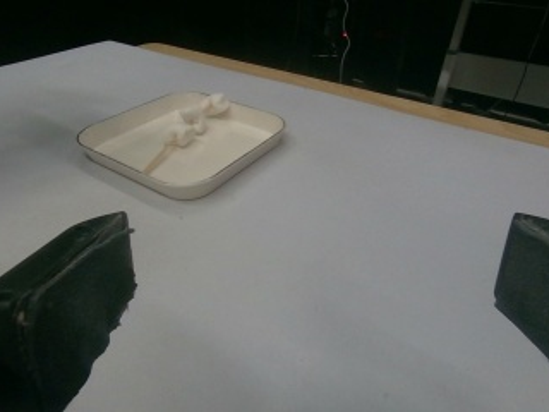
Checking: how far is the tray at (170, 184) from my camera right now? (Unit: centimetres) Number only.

27.4

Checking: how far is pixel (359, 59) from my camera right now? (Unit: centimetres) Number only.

182.0

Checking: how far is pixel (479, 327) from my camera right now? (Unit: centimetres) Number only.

20.1

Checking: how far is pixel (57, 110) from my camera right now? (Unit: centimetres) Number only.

41.6

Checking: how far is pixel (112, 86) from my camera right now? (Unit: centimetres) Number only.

47.8

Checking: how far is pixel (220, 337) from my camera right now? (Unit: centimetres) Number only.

19.3

